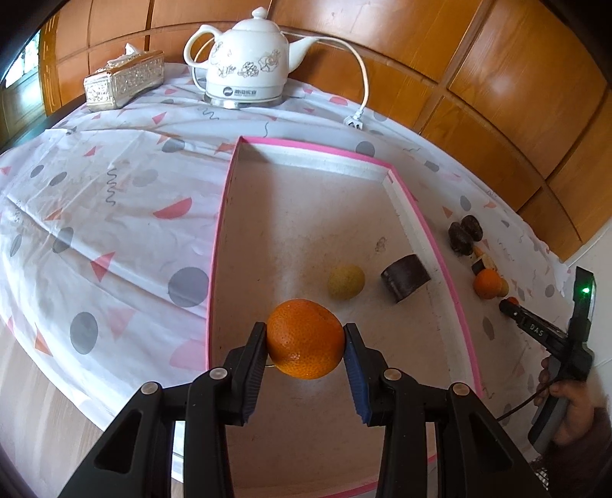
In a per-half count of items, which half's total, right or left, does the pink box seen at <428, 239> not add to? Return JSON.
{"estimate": "left"}
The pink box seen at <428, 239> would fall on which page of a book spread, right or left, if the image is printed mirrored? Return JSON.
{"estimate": "left"}
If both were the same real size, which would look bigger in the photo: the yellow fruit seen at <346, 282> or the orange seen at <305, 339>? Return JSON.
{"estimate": "the orange"}
